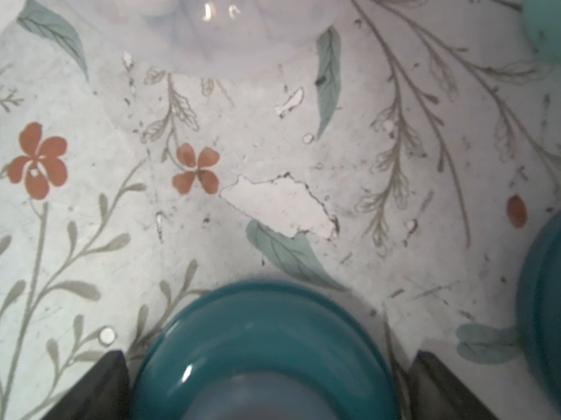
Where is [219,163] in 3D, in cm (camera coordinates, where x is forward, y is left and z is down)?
(10.3, 1.8, -1.3)

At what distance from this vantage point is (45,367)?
10.4cm

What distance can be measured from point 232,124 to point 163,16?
37 mm

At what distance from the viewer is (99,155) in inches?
4.05

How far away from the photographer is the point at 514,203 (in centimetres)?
10.4

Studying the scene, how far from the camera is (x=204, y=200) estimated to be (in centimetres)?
10.4

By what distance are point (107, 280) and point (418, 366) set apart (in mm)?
88

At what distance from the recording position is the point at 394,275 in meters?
0.104

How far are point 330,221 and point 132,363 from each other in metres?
0.067

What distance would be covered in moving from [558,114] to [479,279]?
0.050 metres

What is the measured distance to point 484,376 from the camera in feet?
0.345

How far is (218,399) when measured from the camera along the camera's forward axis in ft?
0.254

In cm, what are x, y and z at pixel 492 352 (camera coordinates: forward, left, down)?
(10.5, -5.7, 3.6)

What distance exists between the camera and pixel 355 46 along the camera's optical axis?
0.103 metres

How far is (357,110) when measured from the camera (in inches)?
4.07

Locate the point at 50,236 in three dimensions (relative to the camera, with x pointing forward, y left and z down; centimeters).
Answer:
(10.3, 6.6, 0.7)

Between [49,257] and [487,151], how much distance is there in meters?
0.128

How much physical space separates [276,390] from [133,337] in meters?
0.047
